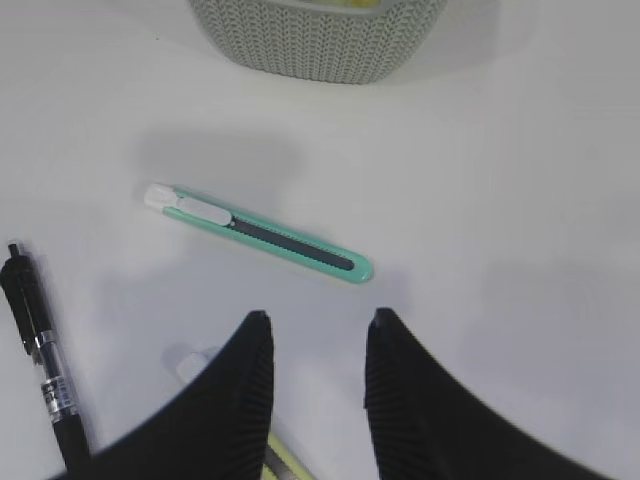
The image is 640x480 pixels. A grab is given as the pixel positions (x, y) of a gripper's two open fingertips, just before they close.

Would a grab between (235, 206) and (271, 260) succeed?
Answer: No

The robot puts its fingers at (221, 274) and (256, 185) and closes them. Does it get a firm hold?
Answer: Yes

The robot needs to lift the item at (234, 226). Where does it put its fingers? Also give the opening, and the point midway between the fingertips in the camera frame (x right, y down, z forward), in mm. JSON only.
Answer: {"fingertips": [[242, 264], [263, 202]], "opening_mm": 38, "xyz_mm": [-38, 7, 270]}

